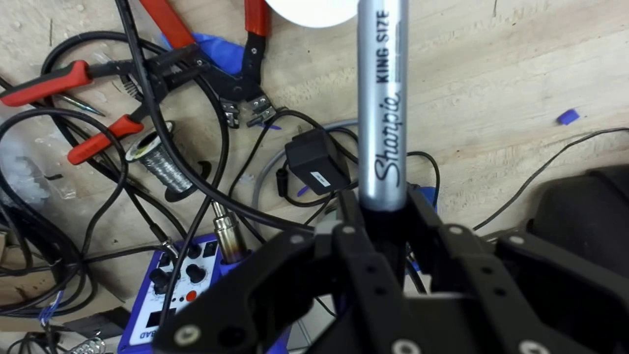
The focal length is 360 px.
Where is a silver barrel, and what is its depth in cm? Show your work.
Pixel: (381, 191)
Edges: (359, 105), (406, 105)
Size in the image = 406 − 359 = 47 px
Real size ≈ 1.9 cm
Distance = focal length × real size / size in the image = 360 × 1.9 / 47 = 14.6 cm
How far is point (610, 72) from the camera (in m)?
0.318
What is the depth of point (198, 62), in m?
0.293
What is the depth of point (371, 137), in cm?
14.6
